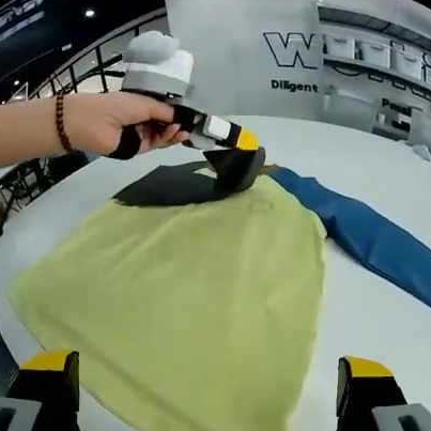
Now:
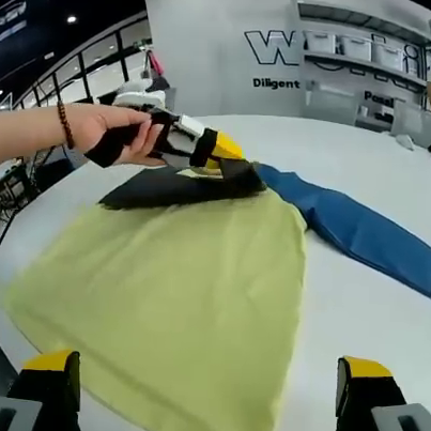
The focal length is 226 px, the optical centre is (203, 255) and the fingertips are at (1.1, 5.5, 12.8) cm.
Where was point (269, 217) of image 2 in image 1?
[288, 223]
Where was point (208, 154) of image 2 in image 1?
[227, 153]
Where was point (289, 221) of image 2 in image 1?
[309, 229]
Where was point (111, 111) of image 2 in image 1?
[131, 105]
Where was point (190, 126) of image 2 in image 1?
[211, 122]
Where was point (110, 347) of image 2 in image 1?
[117, 348]
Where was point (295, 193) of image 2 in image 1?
[315, 199]
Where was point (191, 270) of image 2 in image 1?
[207, 274]
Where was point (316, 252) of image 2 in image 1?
[335, 263]
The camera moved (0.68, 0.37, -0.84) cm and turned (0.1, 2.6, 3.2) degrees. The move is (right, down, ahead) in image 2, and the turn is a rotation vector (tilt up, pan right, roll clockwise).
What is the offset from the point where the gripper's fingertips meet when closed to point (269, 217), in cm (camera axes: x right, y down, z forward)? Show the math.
In image 1: (288, 223)
Lens distortion: small
Corrected for the turn = (288, 223) rotated by (-0.1, -2.6, -3.2) degrees = (275, 220)
Disparity in x = 275 - 269 = 6 px, too small to triangulate
Depth by eye: about 27.2 cm
Right of the camera: about 8.2 cm
Down from the camera: about -4.7 cm
From the fingertips = (right, down, depth) - fingertips = (8.2, -4.7, 27.2) - (1.1, 5.5, 12.8) = (7.1, -10.2, 14.4) cm
If I closed now, would that point be between the fingertips? no
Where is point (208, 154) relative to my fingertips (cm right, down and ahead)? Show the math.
In image 1: (227, 153)
Lens distortion: small
Corrected for the turn = (227, 153) rotated by (-0.1, -2.6, -3.2) degrees = (211, 153)
Disparity in x = 211 - 208 = 3 px, too small to triangulate
Depth by eye: about 26.0 cm
Right of the camera: about 0.6 cm
Down from the camera: about -12.5 cm
From the fingertips = (right, down, depth) - fingertips = (0.6, -12.5, 26.0) - (1.1, 5.5, 12.8) = (-0.5, -18.0, 13.2) cm
If I closed now, would that point be between the fingertips? no
